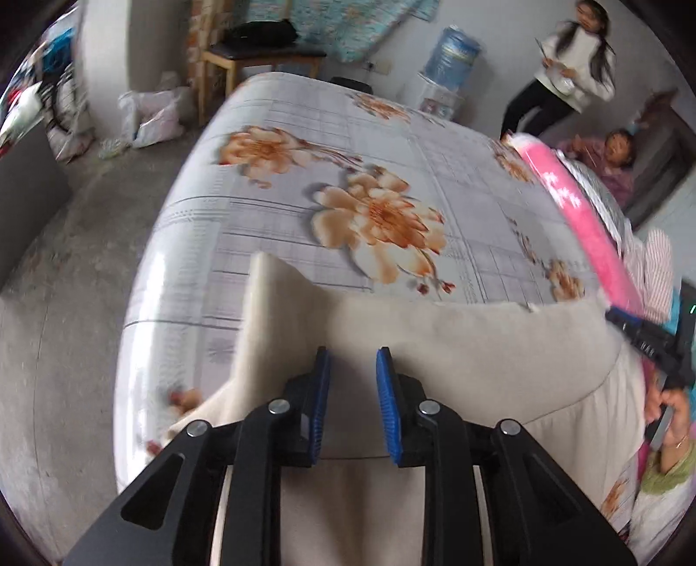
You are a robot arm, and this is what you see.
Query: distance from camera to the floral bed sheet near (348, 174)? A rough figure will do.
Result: 236 millimetres
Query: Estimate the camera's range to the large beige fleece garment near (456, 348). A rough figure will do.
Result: 153 millimetres
